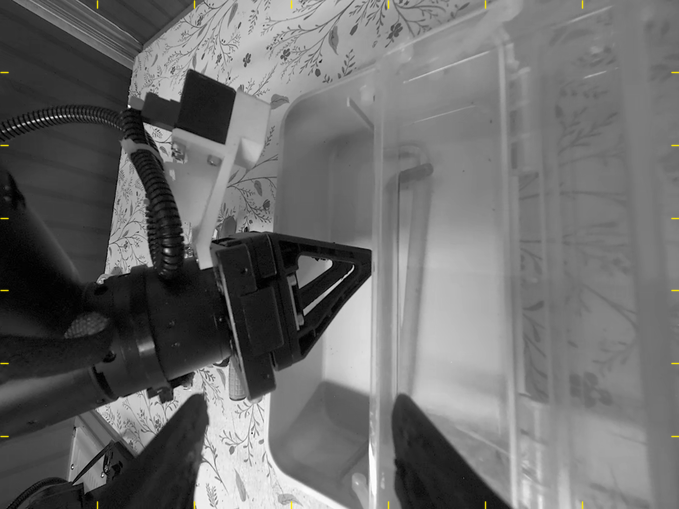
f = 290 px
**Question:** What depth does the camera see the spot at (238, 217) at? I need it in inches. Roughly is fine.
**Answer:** 14

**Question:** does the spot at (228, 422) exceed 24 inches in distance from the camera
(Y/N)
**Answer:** N

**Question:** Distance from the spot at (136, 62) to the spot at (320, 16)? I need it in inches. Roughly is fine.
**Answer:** 20

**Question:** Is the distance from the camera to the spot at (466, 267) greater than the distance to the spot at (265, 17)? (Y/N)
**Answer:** N

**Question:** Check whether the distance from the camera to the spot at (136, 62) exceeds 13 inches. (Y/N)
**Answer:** Y

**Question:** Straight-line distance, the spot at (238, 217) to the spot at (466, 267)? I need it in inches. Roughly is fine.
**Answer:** 10

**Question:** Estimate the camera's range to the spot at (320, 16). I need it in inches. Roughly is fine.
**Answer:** 12

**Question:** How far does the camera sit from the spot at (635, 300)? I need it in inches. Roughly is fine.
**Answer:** 7

